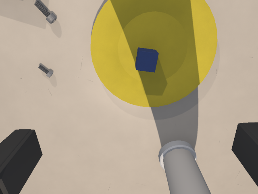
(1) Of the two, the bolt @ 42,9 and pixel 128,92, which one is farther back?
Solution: pixel 128,92
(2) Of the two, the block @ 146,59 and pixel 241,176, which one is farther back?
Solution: pixel 241,176
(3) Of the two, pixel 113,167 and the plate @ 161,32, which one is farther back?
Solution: pixel 113,167
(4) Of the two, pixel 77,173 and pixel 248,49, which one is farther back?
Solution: pixel 77,173
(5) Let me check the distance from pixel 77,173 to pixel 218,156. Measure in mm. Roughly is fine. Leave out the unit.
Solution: 366
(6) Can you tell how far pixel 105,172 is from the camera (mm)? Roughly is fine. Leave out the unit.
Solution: 485
